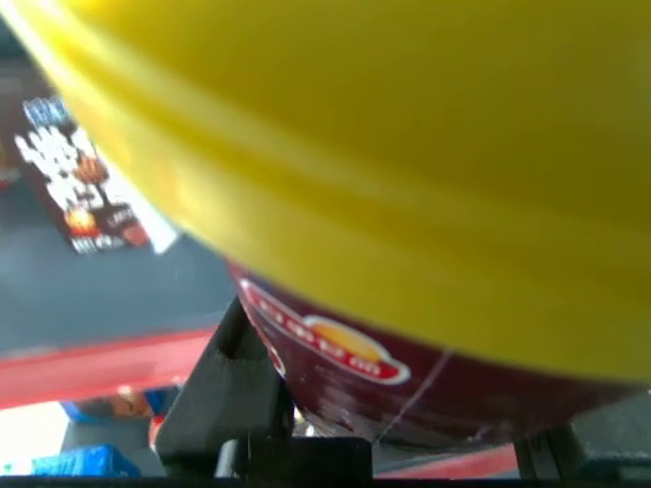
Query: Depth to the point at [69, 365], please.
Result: 320 millimeters
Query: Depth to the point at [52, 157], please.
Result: 314 millimeters
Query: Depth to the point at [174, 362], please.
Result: 328 millimeters
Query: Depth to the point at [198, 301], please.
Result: 340 millimeters
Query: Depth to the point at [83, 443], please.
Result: 634 millimeters
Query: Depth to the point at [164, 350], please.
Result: 324 millimeters
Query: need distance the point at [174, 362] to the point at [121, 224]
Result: 117 millimeters
